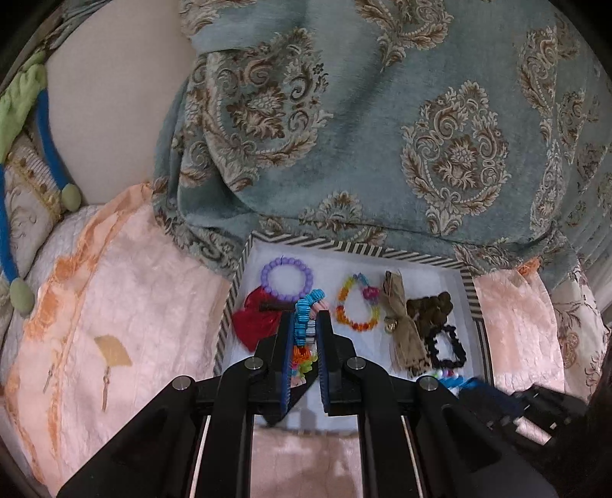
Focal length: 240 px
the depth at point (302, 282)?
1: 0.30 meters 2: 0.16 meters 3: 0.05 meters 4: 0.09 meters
1
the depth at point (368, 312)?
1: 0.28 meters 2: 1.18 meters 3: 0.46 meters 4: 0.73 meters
1
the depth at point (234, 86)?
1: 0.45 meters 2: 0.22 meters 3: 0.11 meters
2
